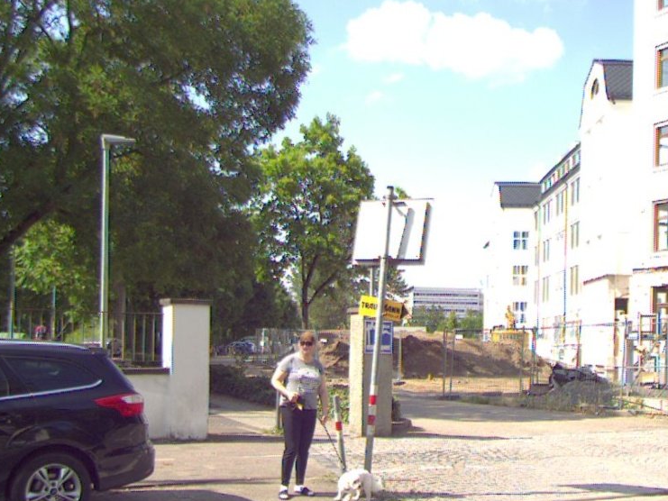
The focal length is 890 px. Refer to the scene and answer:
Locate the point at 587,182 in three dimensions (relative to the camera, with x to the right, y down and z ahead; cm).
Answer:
(1758, -449, 6166)

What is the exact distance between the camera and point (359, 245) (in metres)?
9.70

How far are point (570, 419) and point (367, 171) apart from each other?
29.7 m

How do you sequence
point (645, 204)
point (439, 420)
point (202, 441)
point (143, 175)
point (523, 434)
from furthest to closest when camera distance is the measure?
point (645, 204) → point (143, 175) → point (439, 420) → point (523, 434) → point (202, 441)

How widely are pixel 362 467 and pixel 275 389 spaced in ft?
4.76

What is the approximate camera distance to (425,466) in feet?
34.3

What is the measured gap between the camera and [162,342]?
1248 centimetres

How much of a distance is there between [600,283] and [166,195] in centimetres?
4542

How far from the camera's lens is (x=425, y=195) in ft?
31.8

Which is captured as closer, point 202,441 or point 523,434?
point 202,441

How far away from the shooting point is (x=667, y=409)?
18470 millimetres

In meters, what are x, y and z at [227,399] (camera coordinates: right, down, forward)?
(-2.17, 2.94, 18.06)

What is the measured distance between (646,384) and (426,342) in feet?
72.7

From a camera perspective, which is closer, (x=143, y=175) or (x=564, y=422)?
(x=564, y=422)

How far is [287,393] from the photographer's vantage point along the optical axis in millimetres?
8760

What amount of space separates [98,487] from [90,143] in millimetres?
9510

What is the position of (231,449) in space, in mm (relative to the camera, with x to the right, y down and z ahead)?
(-1314, 2454, 11272)

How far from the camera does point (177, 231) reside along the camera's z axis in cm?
1826

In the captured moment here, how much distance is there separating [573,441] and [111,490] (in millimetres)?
7486

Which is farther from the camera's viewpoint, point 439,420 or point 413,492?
point 439,420

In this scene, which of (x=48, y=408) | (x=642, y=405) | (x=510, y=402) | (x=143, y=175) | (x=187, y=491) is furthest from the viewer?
(x=510, y=402)

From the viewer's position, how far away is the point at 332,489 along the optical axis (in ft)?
28.7

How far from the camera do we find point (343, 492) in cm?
869
